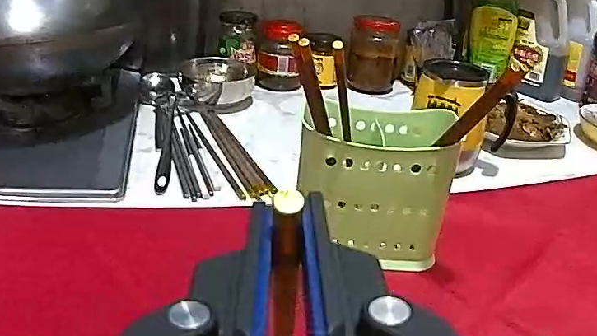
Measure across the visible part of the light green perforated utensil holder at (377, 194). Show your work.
Physical span ≈ 13.4 cm
Opposite edges: (298, 167), (449, 195)
Apparent span = √((449 − 298)² + (195 − 167)²) = 154 px
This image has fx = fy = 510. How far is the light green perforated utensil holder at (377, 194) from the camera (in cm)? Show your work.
Distance from the camera = focal length × physical span ÷ apparent span = 510 × 13.4 ÷ 154 = 44.4 cm
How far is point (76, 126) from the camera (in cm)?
65.2
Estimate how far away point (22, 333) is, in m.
0.318
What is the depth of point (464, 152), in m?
0.607
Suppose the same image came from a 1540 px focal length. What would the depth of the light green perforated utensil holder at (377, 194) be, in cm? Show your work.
Distance from the camera = focal length × physical span ÷ apparent span = 1540 × 13.4 ÷ 154 = 134.0 cm
